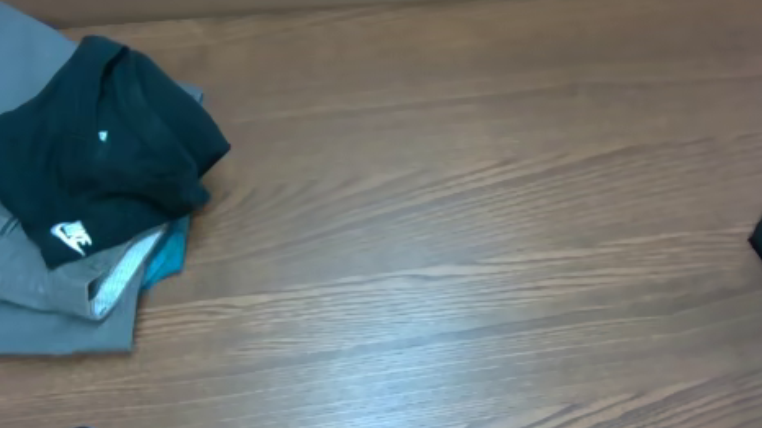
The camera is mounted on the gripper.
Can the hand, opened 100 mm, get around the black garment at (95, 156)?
no
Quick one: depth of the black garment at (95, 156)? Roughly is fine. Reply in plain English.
The depth of the black garment at (95, 156) is 458 mm.
